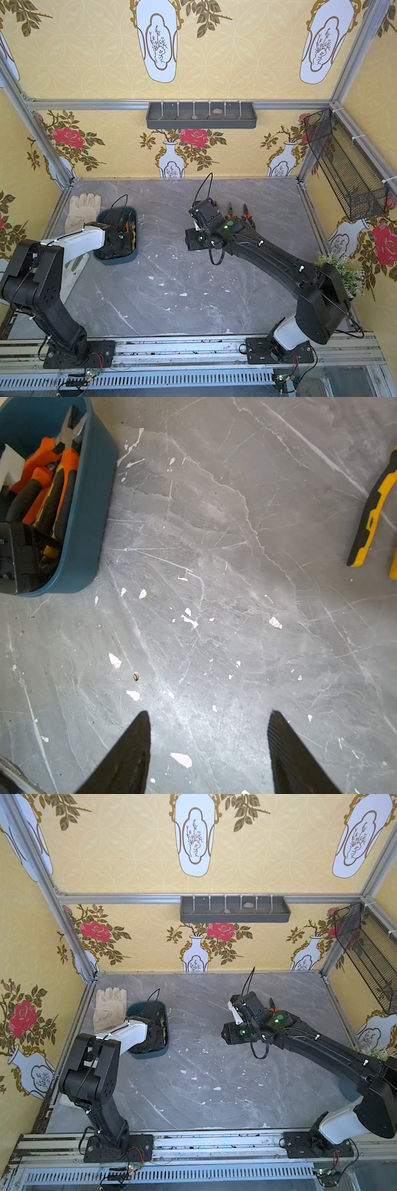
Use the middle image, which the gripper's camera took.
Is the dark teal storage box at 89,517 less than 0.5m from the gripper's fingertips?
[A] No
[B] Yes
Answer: B
